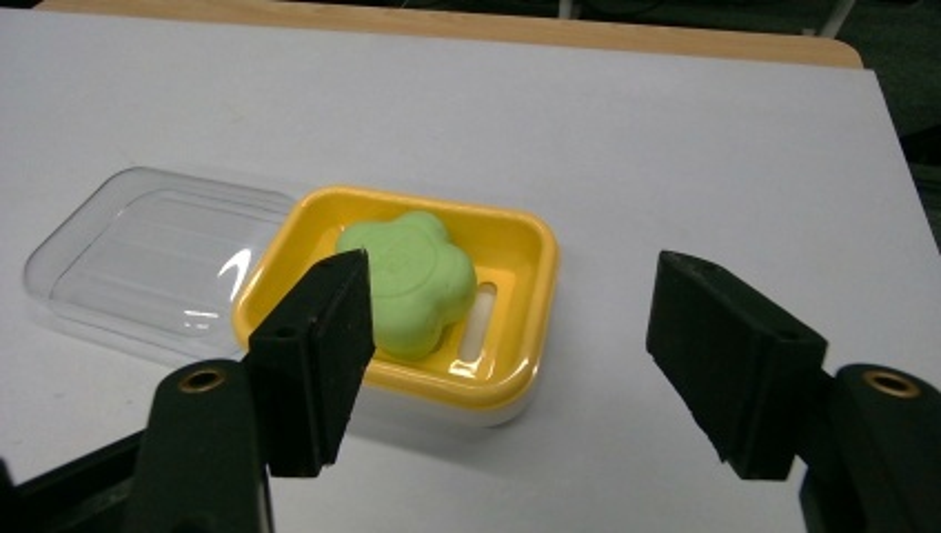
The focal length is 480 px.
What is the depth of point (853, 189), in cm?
26.6
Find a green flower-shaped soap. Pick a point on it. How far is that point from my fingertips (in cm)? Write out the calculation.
Where the fingertips would meet: at (507, 294), depth: about 11.2 cm
Green flower-shaped soap: at (409, 278), depth: about 19.3 cm
Ahead = object depth - fingertip depth = 19.3 - 11.2 = 8.1 cm
Right of the fingertips: about -3.3 cm
Down from the fingertips: about -0.1 cm
Total distance = sqrt(ahead^2 + right^2 + down^2) = sqrt(8.1^2 + (-3.3)^2 + (-0.1)^2) = 8.7 cm
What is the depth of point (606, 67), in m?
0.346
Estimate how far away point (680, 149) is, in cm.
29.3
